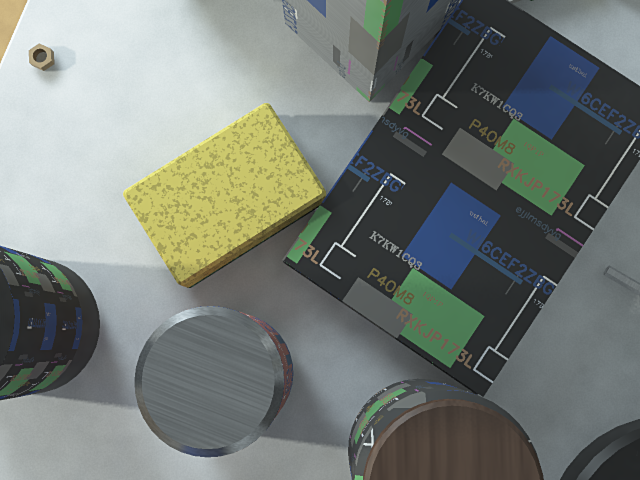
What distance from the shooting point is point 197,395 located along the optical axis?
42.1cm

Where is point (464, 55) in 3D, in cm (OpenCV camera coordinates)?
(8.0, -10.3, 53.8)

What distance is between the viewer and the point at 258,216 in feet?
1.710

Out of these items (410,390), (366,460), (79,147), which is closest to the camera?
(366,460)

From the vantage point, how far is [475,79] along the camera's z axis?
1.760 ft

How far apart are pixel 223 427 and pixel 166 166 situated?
6.53 inches

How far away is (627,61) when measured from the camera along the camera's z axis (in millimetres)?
560

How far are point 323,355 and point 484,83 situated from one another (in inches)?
6.93

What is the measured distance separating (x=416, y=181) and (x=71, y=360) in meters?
0.207

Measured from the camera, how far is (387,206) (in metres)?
0.529

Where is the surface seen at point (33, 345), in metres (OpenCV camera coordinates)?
(-0.127, 0.047, 0.428)

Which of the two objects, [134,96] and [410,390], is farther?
[134,96]

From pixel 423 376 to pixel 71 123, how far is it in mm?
248

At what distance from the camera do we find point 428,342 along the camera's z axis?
52.1 cm

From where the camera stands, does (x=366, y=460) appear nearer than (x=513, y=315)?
Yes

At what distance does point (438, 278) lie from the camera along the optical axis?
1.722 feet

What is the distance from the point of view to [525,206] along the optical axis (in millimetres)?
529
